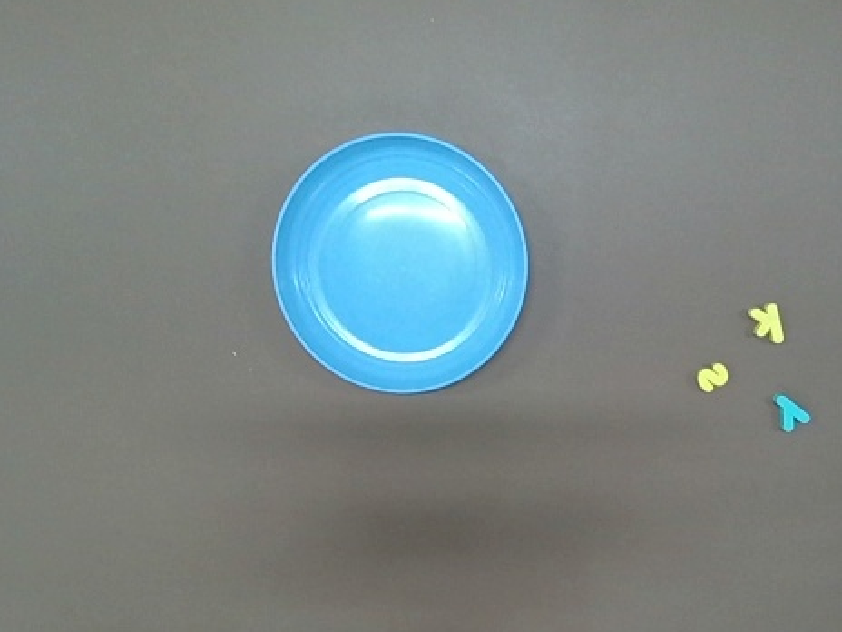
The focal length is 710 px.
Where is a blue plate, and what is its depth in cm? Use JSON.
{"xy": [400, 247], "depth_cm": 55.9}
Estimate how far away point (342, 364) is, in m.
0.566
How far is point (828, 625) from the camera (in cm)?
63.1
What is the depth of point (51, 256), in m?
0.565
